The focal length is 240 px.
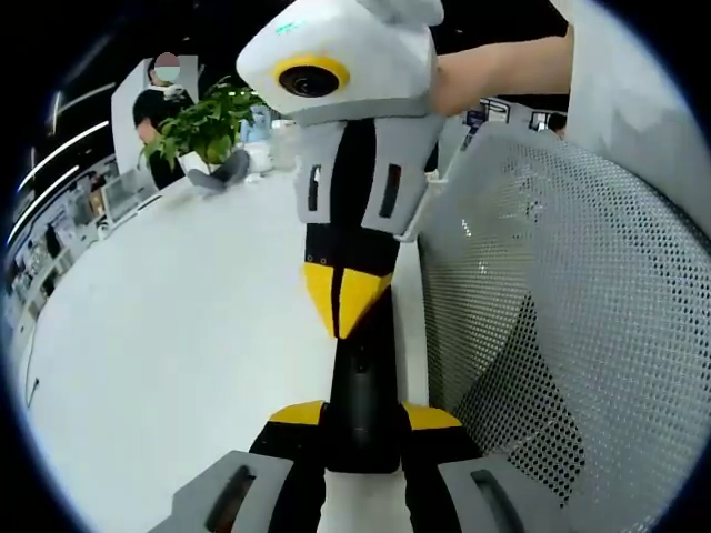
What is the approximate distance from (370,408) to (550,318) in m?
0.12

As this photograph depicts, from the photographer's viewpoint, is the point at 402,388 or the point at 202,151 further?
the point at 202,151

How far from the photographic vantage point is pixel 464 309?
185mm

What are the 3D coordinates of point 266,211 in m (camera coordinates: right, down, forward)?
(-0.161, -0.120, 0.336)

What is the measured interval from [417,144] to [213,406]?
192mm

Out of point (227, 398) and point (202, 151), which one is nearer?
point (227, 398)

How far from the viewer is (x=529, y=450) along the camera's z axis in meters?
0.09

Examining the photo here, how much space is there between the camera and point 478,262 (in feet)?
0.63

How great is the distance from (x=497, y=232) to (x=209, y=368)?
0.26 metres

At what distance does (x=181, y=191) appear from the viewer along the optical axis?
0.57 meters

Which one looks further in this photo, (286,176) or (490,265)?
(286,176)

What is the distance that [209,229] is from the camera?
307 mm

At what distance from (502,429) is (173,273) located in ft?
1.21

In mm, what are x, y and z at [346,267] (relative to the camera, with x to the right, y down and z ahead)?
(-11, -10, 122)

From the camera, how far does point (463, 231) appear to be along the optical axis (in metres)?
0.21

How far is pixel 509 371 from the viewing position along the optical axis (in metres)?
0.13

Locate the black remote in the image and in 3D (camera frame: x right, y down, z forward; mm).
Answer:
[362, 378], at (-3, 51, 125)

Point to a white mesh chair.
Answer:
[567, 333]

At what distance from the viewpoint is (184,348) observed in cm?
14.9
